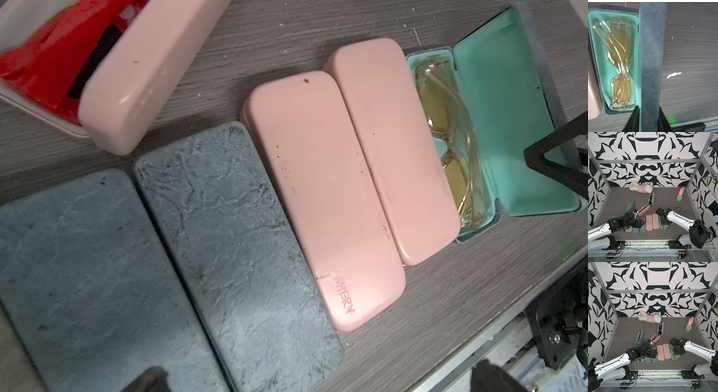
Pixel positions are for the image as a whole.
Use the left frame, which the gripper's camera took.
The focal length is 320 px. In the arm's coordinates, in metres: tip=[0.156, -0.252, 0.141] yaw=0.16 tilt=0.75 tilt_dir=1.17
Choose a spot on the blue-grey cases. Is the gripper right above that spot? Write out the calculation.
Blue-grey cases: at (148, 276)
Going straight down, the gripper lands at: (241, 325)
Gap right in the picture ≈ -0.047 m
Gap up in the picture ≈ 0.027 m
Picture right, in the arm's axes = (cos(yaw), sin(yaw)) = (cos(0.16), sin(0.16)) = (0.987, 0.159)
Picture up, in the arm's axes = (-sin(yaw), cos(yaw)) = (-0.159, 0.987)
Move = gap right · picture right + gap up · picture up = -0.047 · (0.987, 0.159) + 0.027 · (-0.159, 0.987) = (-0.051, 0.019) m
Target = tip + move = (0.156, -0.252) + (-0.051, 0.019) = (0.105, -0.233) m
Length of the move = √((-0.051)² + 0.019²) = 0.054 m
Lined up (within 0.02 m)? 0.054 ≥ 0.02, so no
